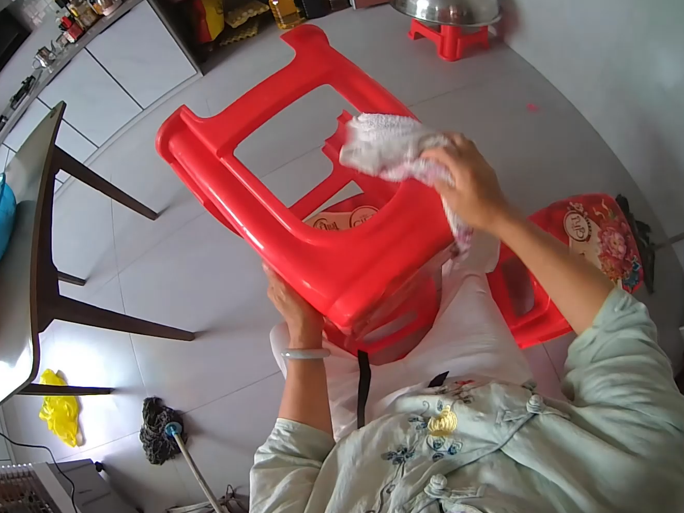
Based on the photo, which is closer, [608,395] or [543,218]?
[608,395]

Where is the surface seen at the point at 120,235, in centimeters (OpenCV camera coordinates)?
(-121.5, -13.6, 145.7)

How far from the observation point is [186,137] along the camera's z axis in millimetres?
446

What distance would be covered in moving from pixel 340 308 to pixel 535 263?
253mm

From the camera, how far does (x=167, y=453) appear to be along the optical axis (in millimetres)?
1031

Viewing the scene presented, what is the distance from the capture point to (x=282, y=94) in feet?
1.413

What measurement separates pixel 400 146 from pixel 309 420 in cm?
37.1

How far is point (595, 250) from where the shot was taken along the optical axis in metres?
0.569

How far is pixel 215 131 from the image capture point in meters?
0.430

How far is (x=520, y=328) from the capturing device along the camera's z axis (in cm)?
82.1

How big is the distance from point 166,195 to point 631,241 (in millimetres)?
1894

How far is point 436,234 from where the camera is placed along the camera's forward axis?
37.9 centimetres

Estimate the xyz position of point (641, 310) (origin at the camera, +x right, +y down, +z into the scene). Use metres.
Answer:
(0.341, 0.054, 0.240)

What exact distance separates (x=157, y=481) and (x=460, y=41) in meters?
2.726

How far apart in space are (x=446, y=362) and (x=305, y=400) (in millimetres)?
313

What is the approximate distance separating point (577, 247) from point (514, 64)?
1426mm

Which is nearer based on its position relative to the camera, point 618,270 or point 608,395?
point 608,395

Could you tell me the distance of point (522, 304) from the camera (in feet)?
2.736

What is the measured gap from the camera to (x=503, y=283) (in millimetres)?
851

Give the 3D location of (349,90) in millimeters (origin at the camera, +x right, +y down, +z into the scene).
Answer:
(10, -252, 440)
